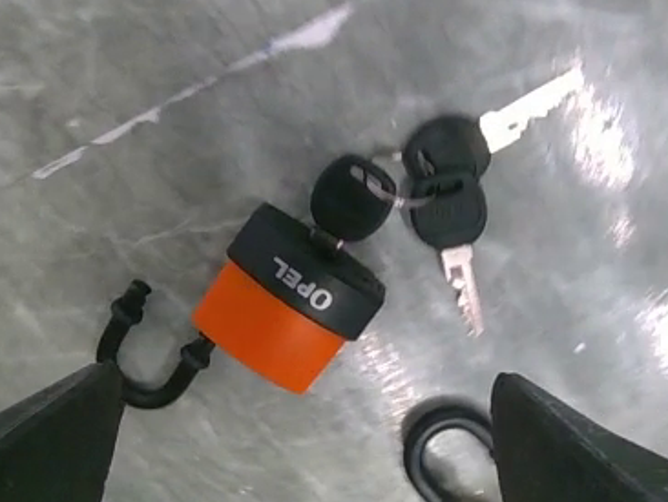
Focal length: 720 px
depth at the black-headed key at <353, 199>	204 mm
est. distance the black-headed key at <353, 199> to the orange padlock at <289, 309>	36 mm
measured depth of the orange padlock at <289, 309>	203 mm
the spot at pixel <367, 404> z distance from camera	234 mm
the spot at pixel <601, 68> range from camera	209 mm
the spot at pixel <132, 179> z distance from camera	223 mm
